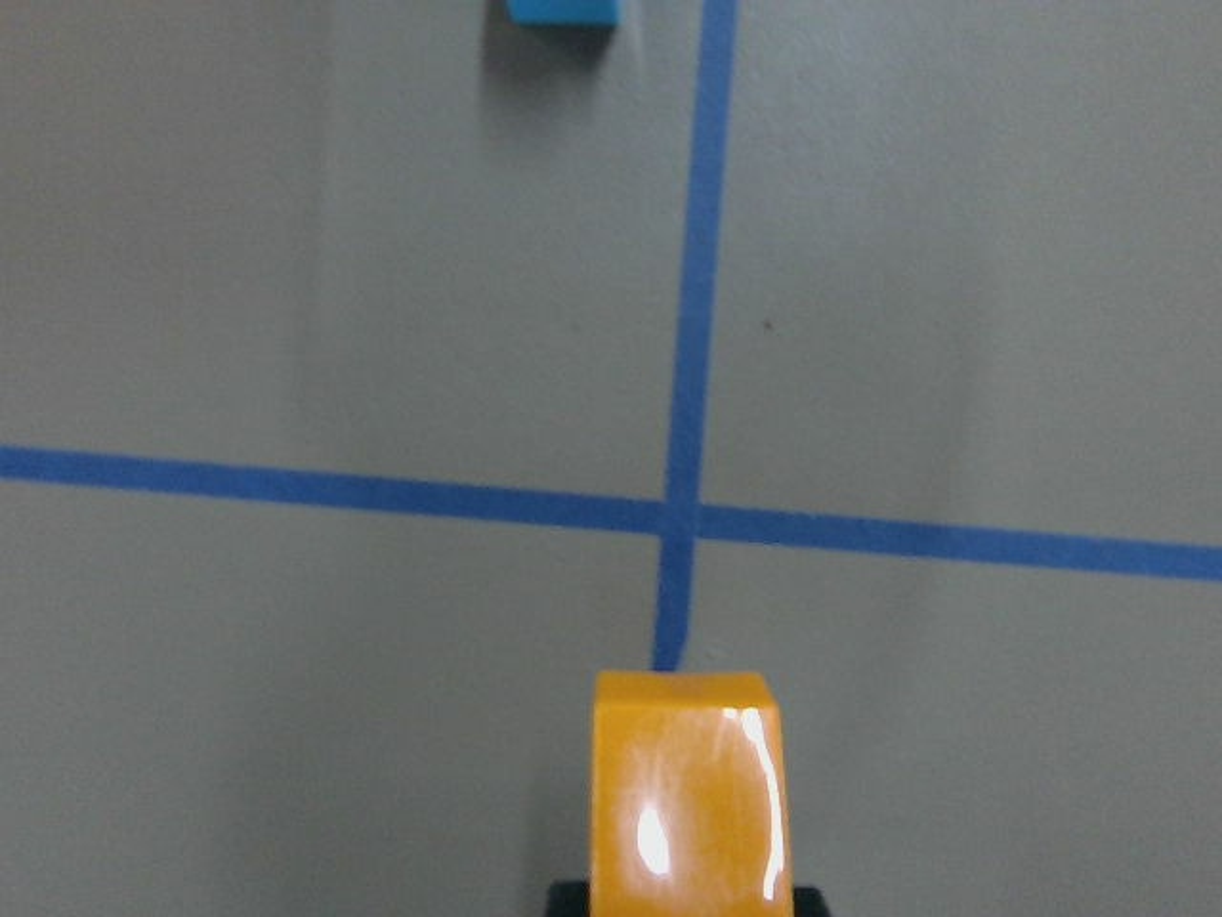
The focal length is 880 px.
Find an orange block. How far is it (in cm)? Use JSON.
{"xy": [690, 820], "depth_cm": 14.1}
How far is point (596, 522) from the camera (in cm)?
25.5
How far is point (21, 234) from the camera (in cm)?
25.7
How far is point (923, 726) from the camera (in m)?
0.25
